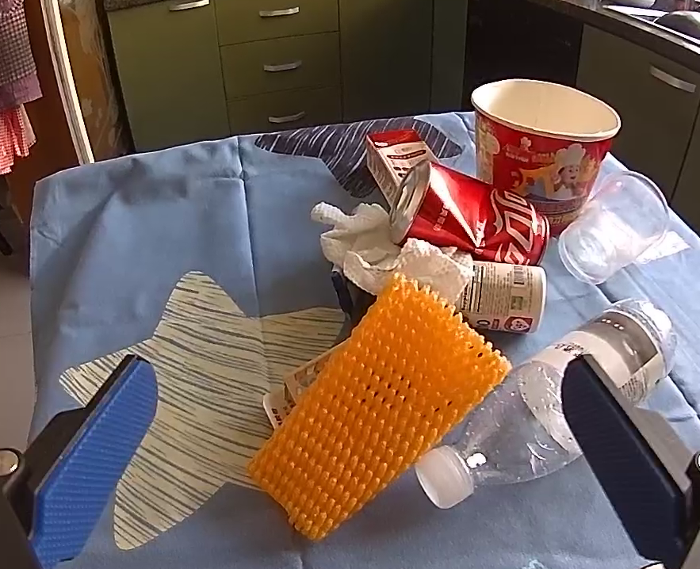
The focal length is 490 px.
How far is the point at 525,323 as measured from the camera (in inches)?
12.30

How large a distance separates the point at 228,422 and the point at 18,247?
71.94 inches

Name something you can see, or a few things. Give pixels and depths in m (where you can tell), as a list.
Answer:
- clear plastic bottle (553, 403)
- small red carton (399, 158)
- orange spiky mat (379, 411): 0.243 m
- small white bottle (506, 296): 0.310 m
- red paper bucket (545, 150): 0.352 m
- dented red soda can (466, 213): 0.336 m

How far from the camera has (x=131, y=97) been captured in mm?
1648

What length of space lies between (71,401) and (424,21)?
1.93m

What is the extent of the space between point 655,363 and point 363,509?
0.613 feet

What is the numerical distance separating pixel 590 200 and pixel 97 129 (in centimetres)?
145.3

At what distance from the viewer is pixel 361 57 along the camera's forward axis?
1.80 meters

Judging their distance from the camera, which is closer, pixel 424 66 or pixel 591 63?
pixel 591 63

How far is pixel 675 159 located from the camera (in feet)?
2.85

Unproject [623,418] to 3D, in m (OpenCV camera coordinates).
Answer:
(0.052, 0.027, 0.081)

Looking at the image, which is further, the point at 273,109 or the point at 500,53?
the point at 273,109

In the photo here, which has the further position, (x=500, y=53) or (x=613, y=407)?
(x=500, y=53)

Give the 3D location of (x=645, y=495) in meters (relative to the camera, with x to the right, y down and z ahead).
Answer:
(0.052, 0.039, 0.069)

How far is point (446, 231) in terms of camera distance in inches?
12.90

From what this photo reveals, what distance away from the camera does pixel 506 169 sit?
38.5 centimetres

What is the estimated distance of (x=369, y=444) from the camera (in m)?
0.24

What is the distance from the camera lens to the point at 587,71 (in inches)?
41.60
